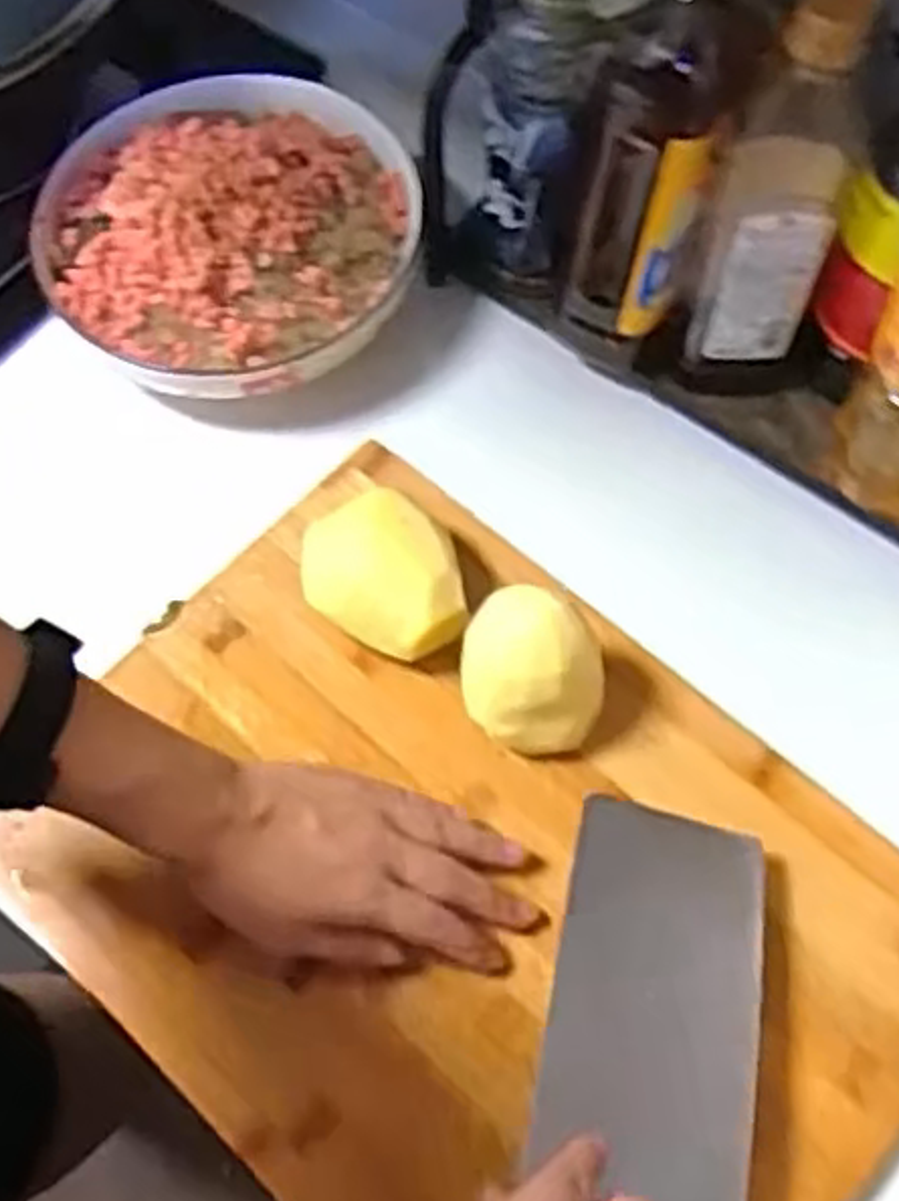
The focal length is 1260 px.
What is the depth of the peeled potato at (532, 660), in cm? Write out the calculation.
Endpoints: (532, 585), (532, 759)
Actual size ~ 8.2 cm
Size in pixels = 759 - 585 = 174 px
Depth = focal length * actual size / size in pixels = 1260 * 8.2 / 174 = 59.4 cm
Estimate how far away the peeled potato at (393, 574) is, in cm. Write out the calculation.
Endpoints: (391, 486), (391, 660)
Actual size ~ 8.8 cm
Size in pixels = 660 - 486 = 174 px
Depth = focal length * actual size / size in pixels = 1260 * 8.8 / 174 = 63.7 cm
